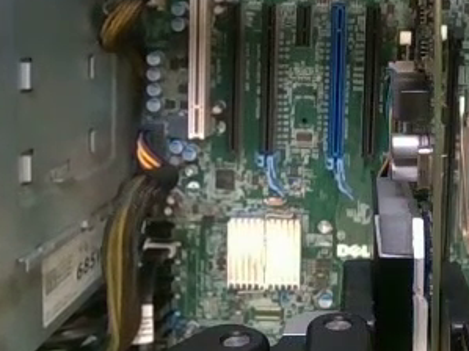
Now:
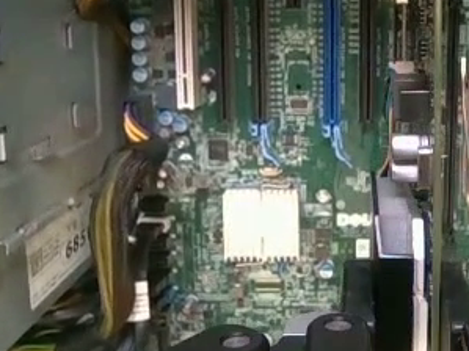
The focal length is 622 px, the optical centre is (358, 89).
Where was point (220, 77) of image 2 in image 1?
[230, 109]
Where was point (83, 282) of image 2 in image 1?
[91, 304]
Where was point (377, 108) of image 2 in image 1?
[378, 144]
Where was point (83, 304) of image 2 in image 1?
[88, 327]
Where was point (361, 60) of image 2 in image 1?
[365, 97]
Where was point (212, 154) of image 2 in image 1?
[219, 183]
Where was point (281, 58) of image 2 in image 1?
[289, 93]
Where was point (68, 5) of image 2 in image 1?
[92, 37]
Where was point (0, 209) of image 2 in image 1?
[23, 227]
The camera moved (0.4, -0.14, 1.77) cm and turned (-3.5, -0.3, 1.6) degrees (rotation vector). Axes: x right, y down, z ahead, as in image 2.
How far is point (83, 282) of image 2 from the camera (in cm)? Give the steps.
Match in image 1: (91, 304)
Lens distortion: small
Without the rotation = (91, 304) rotated by (3.5, 0.3, -1.6) degrees = (105, 269)
Shift in x = 105 − 83 = 22 px
Pixels from centre = 105 − 358 = -253 px
Depth = (focal length × move right − pixels from centre × move ahead) / shift = (622 × 0.4 − (-253) × 1.77) / 22 = (248.8 − (-447.81)) / 22 = 696.61 / 22 = 31.7 cm
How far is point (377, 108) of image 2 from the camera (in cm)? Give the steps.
Match in image 1: (378, 144)
Lens distortion: small
Without the rotation = (378, 144) rotated by (3.5, 0.3, -1.6) degrees = (382, 105)
Shift in x = 382 − 377 = 5 px, too small to triangulate
Estimated depth ≈ 35.7 cm
